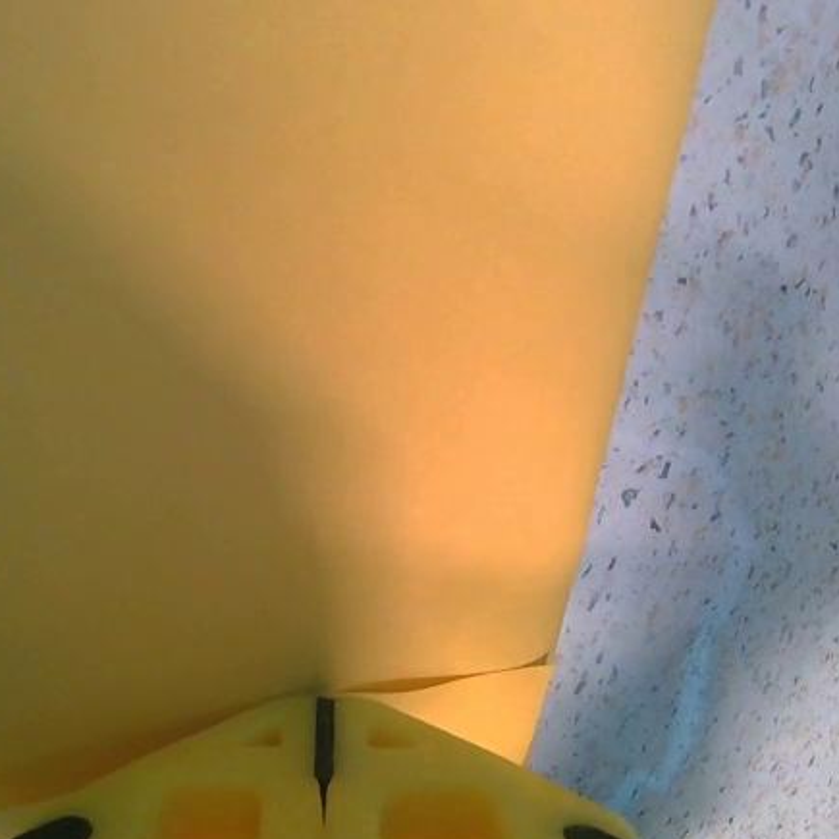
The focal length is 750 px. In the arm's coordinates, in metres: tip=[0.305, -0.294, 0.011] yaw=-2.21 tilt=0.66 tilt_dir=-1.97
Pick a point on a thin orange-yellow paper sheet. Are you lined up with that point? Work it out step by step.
Thin orange-yellow paper sheet: at (220, 313)
Going straight down, the gripper lands at: (315, 727)
Error right in the image ~ -0.011 m
Error up in the image ~ 0.053 m
Image right, in the arm's axes = (cos(yaw), sin(yaw)) = (cos(-2.21), sin(-2.21)) = (-0.597, -0.803)
Image up, in the arm's axes = (-sin(yaw), cos(yaw)) = (0.803, -0.597)
Move = error right * image right + error up * image up = -0.011 * (-0.597, -0.803) + 0.053 * (0.803, -0.597) = (0.049, -0.023) m
New position = tip + move = (0.305, -0.294) + (0.049, -0.023) = (0.354, -0.317) m
Distance to move = sqrt(0.049**2 + (-0.023)**2) = 0.054 m
Lined up (within 0.02 m)? 0.054 >= 0.02, so no
